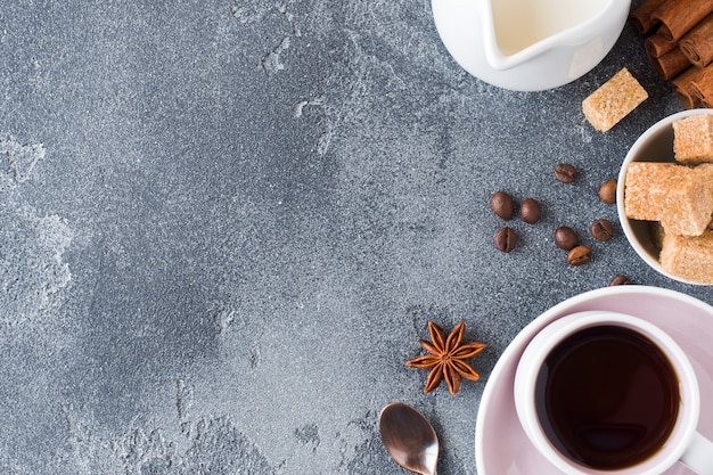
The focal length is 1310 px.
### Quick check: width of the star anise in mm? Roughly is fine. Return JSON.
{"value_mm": 31}

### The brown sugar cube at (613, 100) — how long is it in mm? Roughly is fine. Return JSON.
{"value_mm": 25}

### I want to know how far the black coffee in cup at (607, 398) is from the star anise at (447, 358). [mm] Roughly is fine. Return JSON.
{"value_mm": 66}

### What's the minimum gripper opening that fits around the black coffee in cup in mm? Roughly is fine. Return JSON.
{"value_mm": 53}

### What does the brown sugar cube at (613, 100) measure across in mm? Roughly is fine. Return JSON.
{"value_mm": 15}

